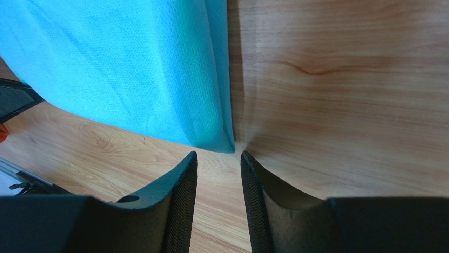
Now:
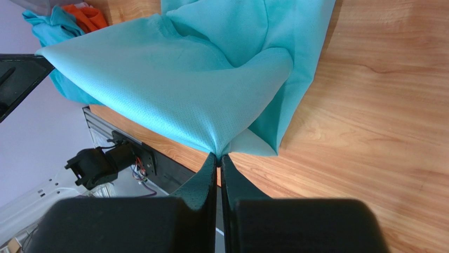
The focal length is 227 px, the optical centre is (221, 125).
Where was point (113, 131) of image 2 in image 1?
[19, 173]
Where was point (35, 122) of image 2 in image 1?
out of view
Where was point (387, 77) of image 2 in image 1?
[328, 82]
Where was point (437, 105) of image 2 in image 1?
[425, 127]
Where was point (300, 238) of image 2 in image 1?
on the gripper
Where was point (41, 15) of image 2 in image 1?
out of view
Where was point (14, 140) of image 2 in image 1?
out of view
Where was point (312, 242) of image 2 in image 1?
on the gripper
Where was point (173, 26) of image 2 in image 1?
out of view
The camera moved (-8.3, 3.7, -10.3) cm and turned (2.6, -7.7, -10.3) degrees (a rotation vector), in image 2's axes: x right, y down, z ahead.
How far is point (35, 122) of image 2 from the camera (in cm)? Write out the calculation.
Same point in image 1: out of view, so can't triangulate
Estimated depth ≈ 69.6 cm
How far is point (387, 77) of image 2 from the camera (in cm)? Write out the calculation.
Same point in image 1: (328, 82)
Lens distortion: small
With the camera's turn undone = (328, 82) rotated by (-2.6, 7.7, 10.3) degrees = (373, 114)
Shift in y = 114 − 77 = 37 px
Pixels from centre = 114 − 125 = -11 px
Depth = (focal length × move down − pixels from centre × move ahead) / shift = (227 × 3.7 − (-11) × (-10.3)) / 37 = (839.9 − 113.3) / 37 = 726.6 / 37 = 19.6 cm
